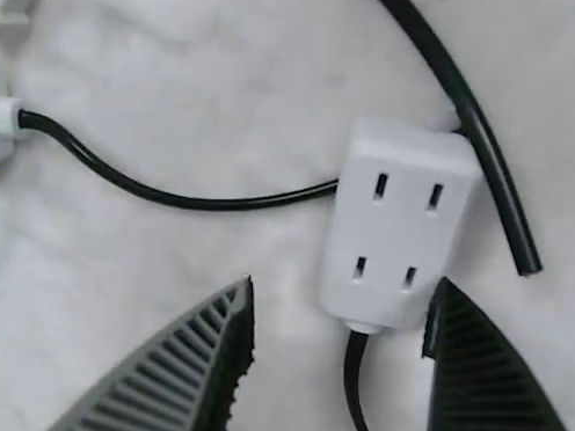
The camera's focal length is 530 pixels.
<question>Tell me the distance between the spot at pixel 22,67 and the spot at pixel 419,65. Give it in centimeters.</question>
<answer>10.3</answer>
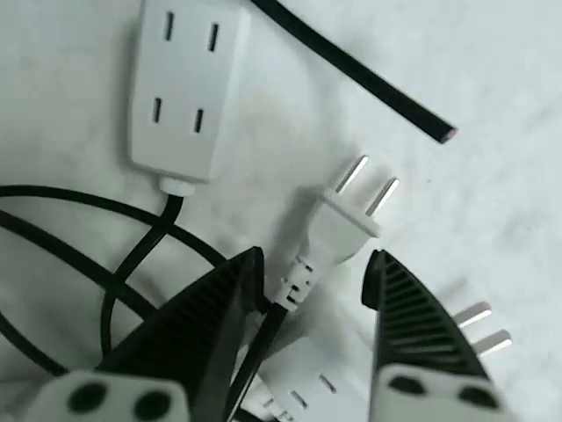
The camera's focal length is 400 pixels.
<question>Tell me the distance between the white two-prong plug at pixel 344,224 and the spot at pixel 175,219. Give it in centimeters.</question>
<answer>6.0</answer>
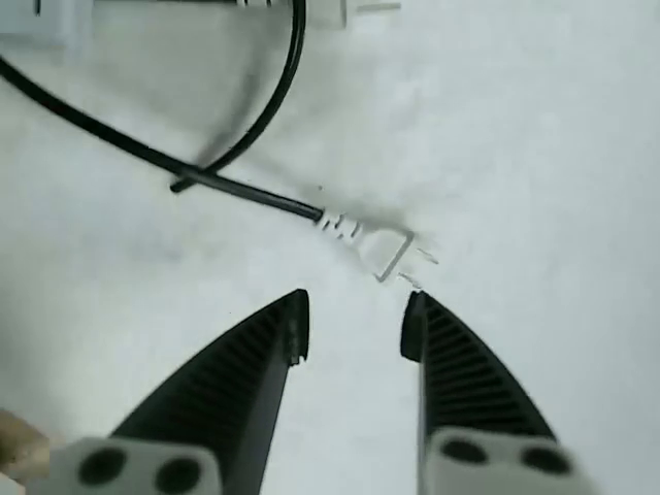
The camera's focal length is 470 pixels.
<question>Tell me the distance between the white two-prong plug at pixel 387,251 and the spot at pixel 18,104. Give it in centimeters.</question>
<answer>13.8</answer>
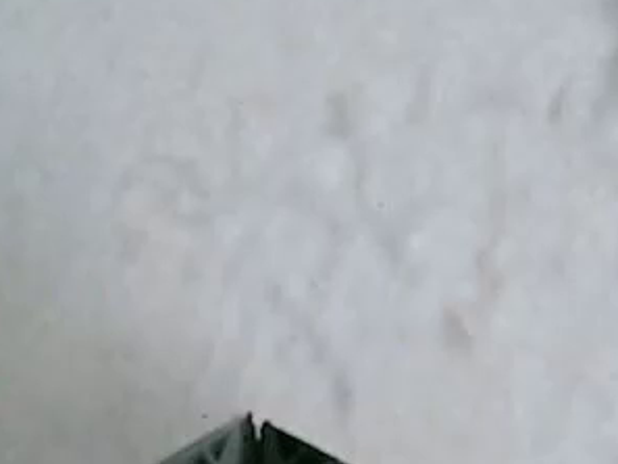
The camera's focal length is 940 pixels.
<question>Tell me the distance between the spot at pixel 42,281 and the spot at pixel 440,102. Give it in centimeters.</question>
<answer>9.2</answer>
